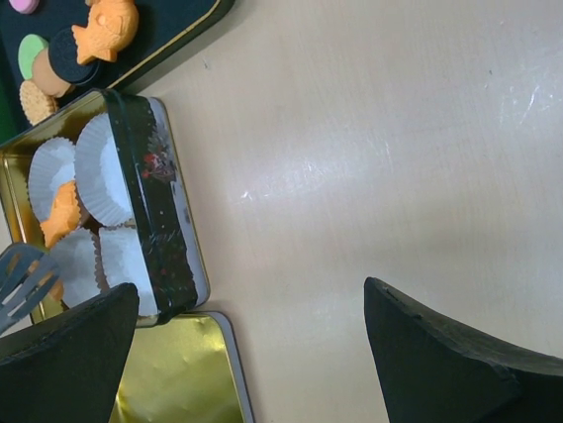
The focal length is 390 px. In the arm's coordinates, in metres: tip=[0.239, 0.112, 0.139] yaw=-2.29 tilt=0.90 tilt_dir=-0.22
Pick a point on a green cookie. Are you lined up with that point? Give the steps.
Green cookie: pixel (34, 44)
Spot straight below the gripper: (351, 251)
Offset right in the picture ≈ -0.292 m
Offset up in the picture ≈ 0.177 m
Picture right, in the arm's axes = (cos(yaw), sin(yaw)) = (cos(-2.29), sin(-2.29)) = (-0.659, -0.752)
Picture up, in the arm's axes = (-sin(yaw), cos(yaw)) = (0.752, -0.659)
Move = offset right * picture right + offset up * picture up = -0.292 * (-0.659, -0.752) + 0.177 * (0.752, -0.659) = (0.326, 0.103) m
New position = tip + move = (0.239, 0.112) + (0.326, 0.103) = (0.565, 0.215) m
Distance to move = sqrt(0.326^2 + 0.103^2) = 0.342 m
Lined up (within 0.02 m)? 0.342 >= 0.02, so no
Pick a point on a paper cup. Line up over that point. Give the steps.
Paper cup: pixel (104, 193)
Spot straight below the gripper: (351, 251)
Offset right in the picture ≈ -0.214 m
Offset up in the picture ≈ 0.040 m
Picture right, in the arm's axes = (cos(yaw), sin(yaw)) = (cos(-2.29), sin(-2.29)) = (-0.659, -0.752)
Picture up, in the arm's axes = (-sin(yaw), cos(yaw)) = (0.752, -0.659)
Move = offset right * picture right + offset up * picture up = -0.214 * (-0.659, -0.752) + 0.040 * (0.752, -0.659) = (0.171, 0.135) m
New position = tip + move = (0.239, 0.112) + (0.171, 0.135) = (0.410, 0.247) m
Distance to move = sqrt(0.171^2 + 0.135^2) = 0.218 m
Lined up to begin with (within 0.02 m)? 0.218 >= 0.02, so no
